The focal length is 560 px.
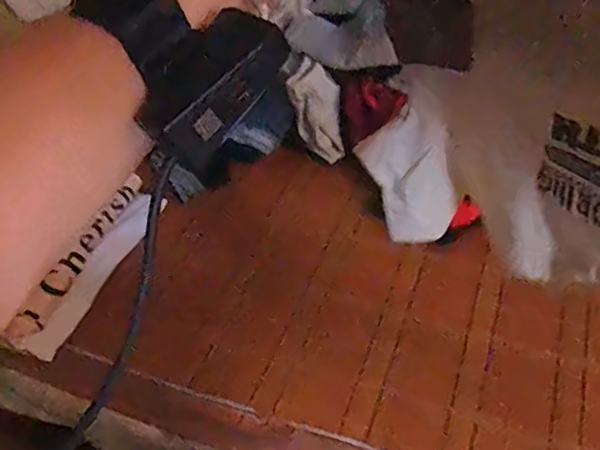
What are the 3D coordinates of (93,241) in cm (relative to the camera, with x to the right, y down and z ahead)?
(-27.1, 2.2, 73.7)

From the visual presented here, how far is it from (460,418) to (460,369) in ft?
0.19

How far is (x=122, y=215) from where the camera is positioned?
78.1cm

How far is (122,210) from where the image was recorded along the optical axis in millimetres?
790

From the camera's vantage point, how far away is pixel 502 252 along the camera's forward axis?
73.4cm

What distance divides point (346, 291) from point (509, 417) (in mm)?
236

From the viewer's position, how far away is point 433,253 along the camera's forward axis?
0.76 metres

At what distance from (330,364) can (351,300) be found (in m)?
0.10

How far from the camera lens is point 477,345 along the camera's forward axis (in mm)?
654

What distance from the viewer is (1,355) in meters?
0.64

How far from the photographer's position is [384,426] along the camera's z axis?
58.6 centimetres

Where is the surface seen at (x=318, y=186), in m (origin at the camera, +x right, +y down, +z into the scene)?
(0.028, -0.058, 0.844)

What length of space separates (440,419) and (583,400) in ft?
0.51

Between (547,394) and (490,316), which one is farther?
(490,316)

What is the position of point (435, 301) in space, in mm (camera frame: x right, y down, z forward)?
(169, 96, 699)

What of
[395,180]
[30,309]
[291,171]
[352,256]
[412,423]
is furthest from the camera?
[291,171]

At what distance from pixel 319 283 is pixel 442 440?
23.9 centimetres

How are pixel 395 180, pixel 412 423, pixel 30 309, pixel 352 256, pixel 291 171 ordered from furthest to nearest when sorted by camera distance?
pixel 291 171, pixel 352 256, pixel 30 309, pixel 412 423, pixel 395 180

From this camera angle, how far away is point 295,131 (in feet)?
2.84

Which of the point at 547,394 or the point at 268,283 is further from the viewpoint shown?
the point at 268,283

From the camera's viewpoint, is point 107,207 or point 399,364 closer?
point 399,364

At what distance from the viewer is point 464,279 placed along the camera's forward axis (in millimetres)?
719

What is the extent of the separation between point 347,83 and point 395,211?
36.3 centimetres
